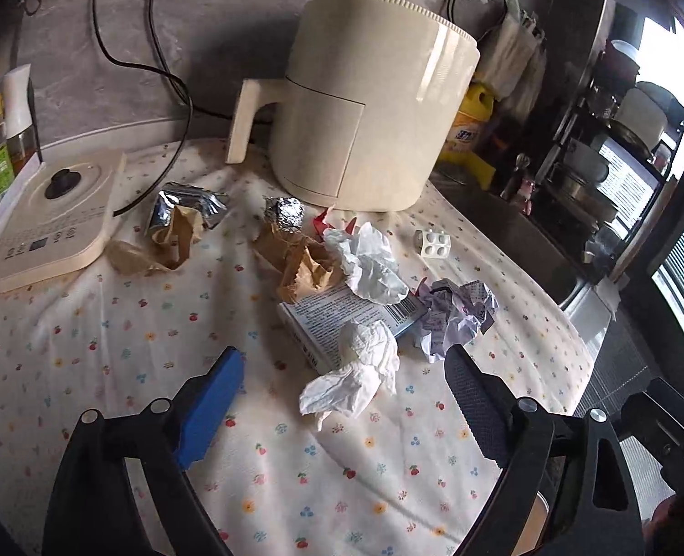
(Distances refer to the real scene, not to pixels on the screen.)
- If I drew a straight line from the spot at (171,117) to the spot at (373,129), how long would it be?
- Roughly 0.327 m in a straight line.
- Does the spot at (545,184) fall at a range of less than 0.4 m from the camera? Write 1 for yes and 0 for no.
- 0
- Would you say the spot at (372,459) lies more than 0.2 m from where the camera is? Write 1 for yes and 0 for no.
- 0
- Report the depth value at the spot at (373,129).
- I'd estimate 0.251 m.
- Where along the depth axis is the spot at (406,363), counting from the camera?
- Depth: 0.213 m.
